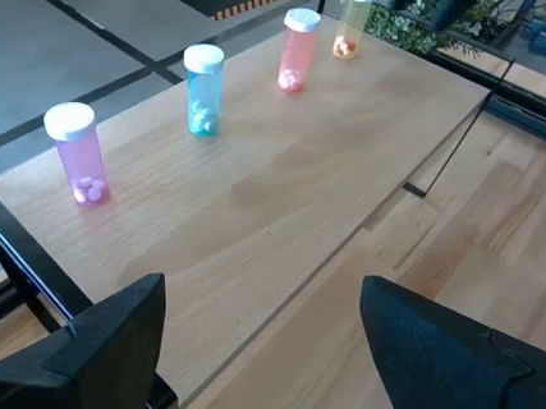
Operator: Which side of the white ribbed cap located at (303, 19) would I tap, right or left as seen in the image, to move it closer to the pink bottle located at (70, 124)?
1: right
2: left
Robot: 1
Operator: Is the pink bottle located at (70, 124) closest to the right or left edge of the photo?
1: left
2: right
Robot: 1
